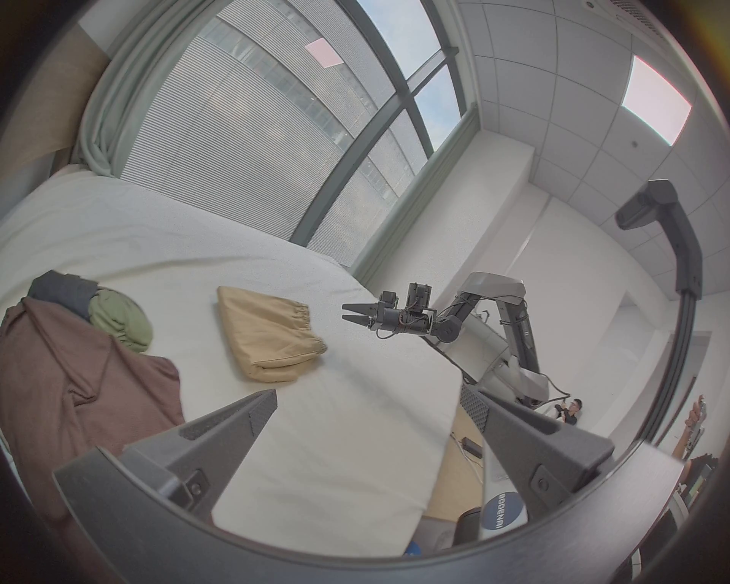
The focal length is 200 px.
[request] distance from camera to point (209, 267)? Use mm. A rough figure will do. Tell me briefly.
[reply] Along the camera's viewing axis, point (209, 267) is 493 millimeters out.
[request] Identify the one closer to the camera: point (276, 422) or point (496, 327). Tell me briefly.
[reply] Between point (496, 327) and point (276, 422), the nearer to the camera turns out to be point (276, 422).
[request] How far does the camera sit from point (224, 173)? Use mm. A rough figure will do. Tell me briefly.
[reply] In camera coordinates, point (224, 173) has a depth of 900 millimeters.
